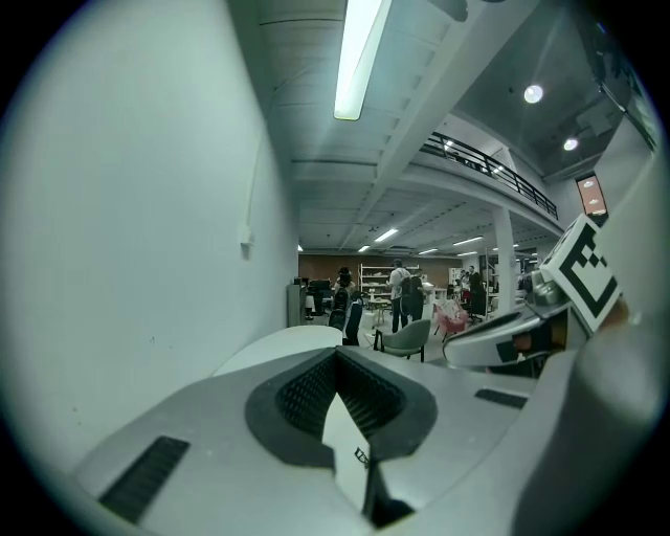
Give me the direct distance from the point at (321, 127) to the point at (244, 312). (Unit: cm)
They're about 172.2 cm apart.
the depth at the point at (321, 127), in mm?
Estimated at 1226 mm.
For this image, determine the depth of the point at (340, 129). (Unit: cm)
That's 125.5 cm.
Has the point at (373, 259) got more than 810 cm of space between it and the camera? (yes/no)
no
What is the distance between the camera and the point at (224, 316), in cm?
Maybe 57.3 cm.
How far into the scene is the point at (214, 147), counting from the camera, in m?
Its depth is about 0.407 m.
